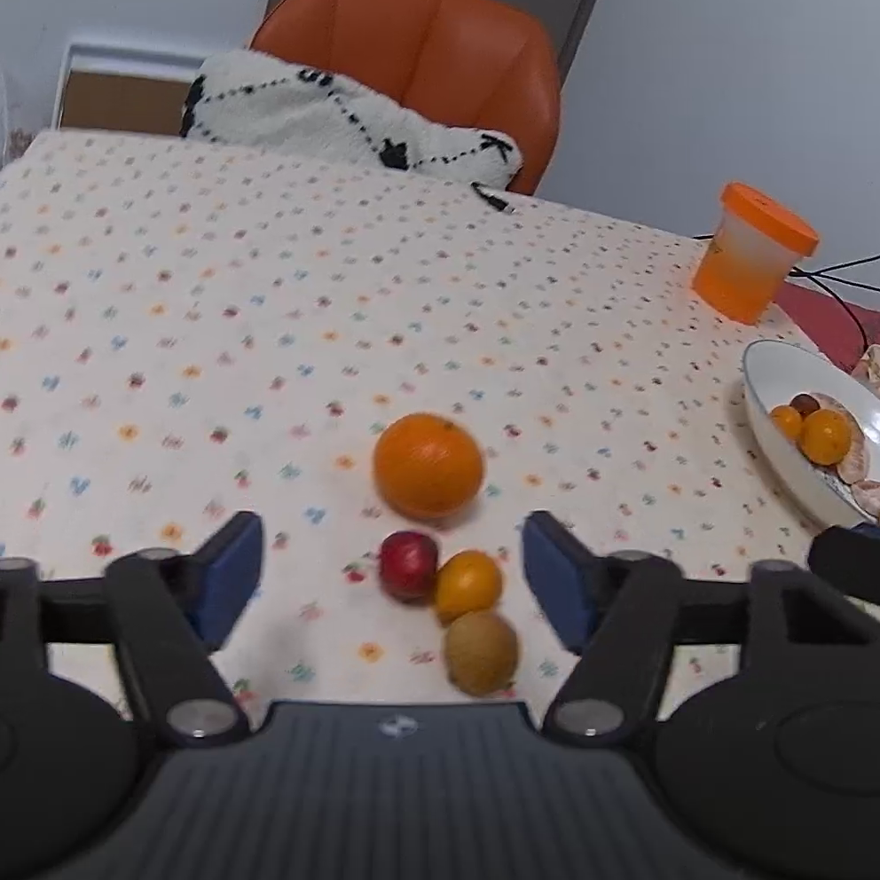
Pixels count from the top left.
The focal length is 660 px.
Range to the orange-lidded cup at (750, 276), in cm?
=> 52.5 cm
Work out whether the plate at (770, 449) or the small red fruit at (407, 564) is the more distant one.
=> the plate
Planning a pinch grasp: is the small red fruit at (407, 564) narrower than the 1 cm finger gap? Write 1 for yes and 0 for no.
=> 0
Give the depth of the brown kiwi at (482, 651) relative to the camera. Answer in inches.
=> 7.7 in
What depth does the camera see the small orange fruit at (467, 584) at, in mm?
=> 213 mm
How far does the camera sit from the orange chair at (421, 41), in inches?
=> 36.8 in
